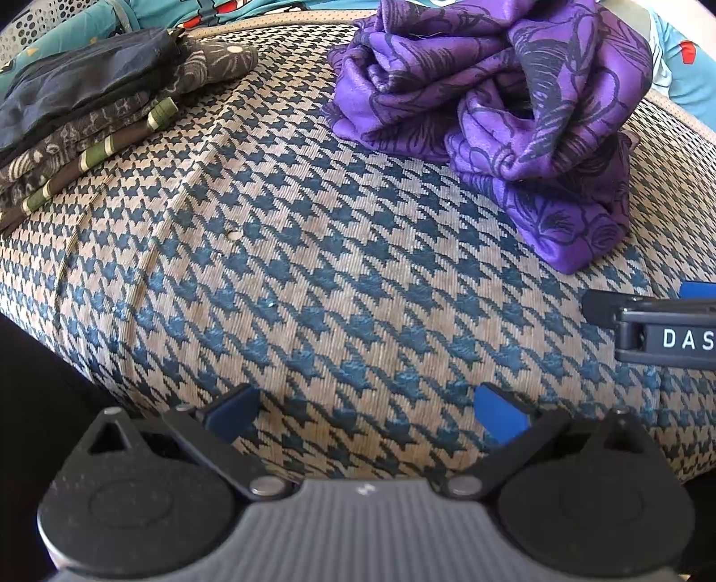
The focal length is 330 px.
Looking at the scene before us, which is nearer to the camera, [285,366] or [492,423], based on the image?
[492,423]

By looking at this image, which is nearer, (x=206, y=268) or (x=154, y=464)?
(x=154, y=464)

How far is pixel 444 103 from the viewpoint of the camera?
14.8 centimetres

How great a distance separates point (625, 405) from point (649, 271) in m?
0.103

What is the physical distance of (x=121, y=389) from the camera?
0.163 meters

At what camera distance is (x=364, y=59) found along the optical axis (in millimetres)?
150

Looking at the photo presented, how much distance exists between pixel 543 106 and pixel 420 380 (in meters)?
0.134

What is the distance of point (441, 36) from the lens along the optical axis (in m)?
0.132

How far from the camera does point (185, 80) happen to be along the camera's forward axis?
22.5cm

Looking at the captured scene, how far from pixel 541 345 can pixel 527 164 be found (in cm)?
8.7

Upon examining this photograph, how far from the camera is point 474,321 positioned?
0.515 feet

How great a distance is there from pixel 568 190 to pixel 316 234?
0.145 m

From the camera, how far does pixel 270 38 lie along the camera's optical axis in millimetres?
321

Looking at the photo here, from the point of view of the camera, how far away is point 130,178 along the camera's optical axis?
0.675 feet

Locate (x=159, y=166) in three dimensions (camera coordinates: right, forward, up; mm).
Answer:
(-164, 210, 113)

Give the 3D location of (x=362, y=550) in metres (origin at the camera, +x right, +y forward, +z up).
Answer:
(-0.001, 0.044, -0.039)

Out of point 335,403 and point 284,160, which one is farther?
point 284,160

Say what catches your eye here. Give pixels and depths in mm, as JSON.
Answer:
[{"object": "houndstooth cushion", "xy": [336, 291], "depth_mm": 165}]
